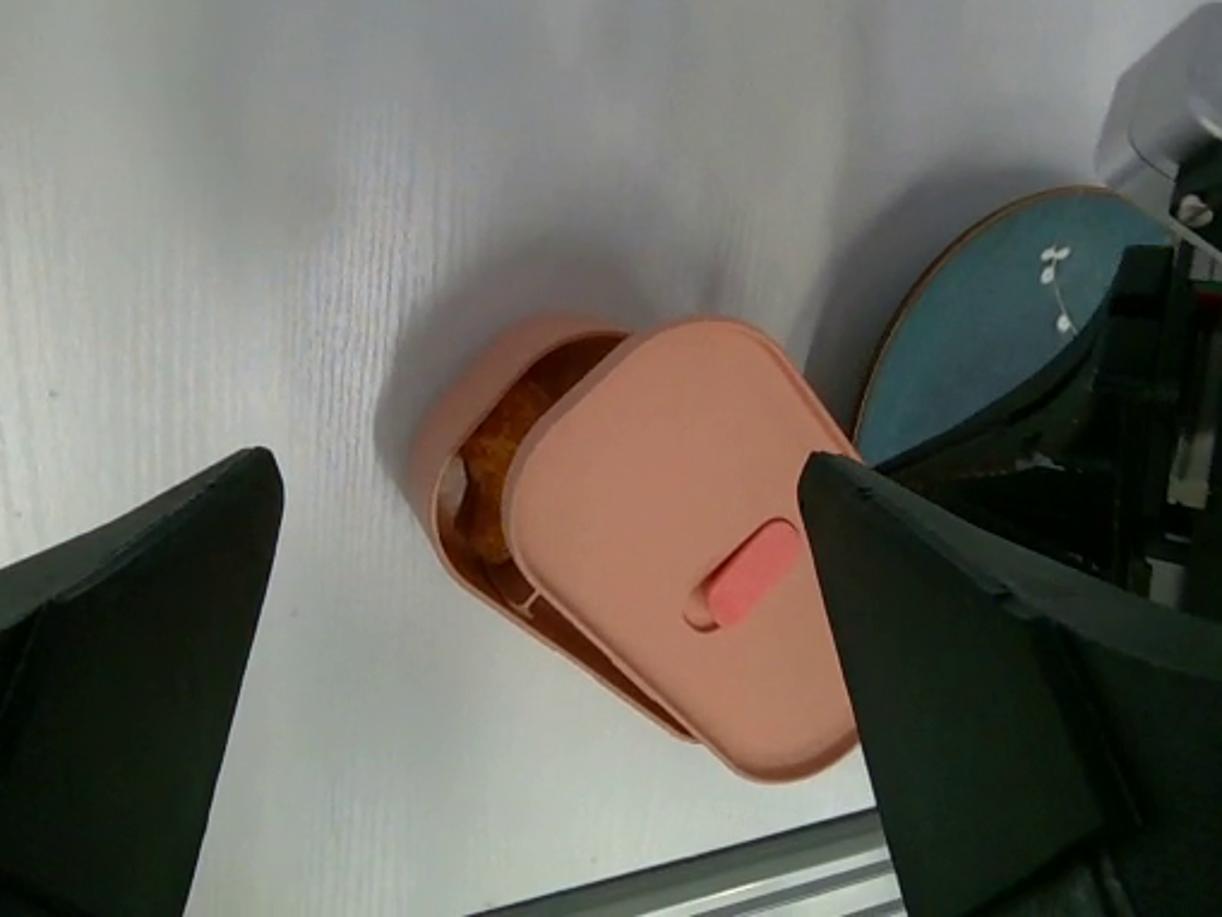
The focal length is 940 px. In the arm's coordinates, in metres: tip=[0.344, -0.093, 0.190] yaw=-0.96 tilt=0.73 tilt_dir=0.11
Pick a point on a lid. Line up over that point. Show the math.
Lid: at (654, 510)
Where the gripper would land: (339, 289)
Gap right in the picture ≈ 0.081 m
Gap up in the picture ≈ -0.062 m
Picture right, in the arm's axes = (cos(yaw), sin(yaw)) = (cos(-0.96), sin(-0.96)) = (0.574, -0.819)
Picture up, in the arm's axes = (-sin(yaw), cos(yaw)) = (0.819, 0.574)
Move = gap right * picture right + gap up * picture up = 0.081 * (0.574, -0.819) + (-0.062) * (0.819, 0.574) = (-0.004, -0.102) m
Target = tip + move = (0.344, -0.093) + (-0.004, -0.102) = (0.340, -0.195) m
Distance to move = sqrt((-0.004)^2 + (-0.102)^2) = 0.102 m
Lined up before moving (within 0.02 m)? 0.102 >= 0.02, so no
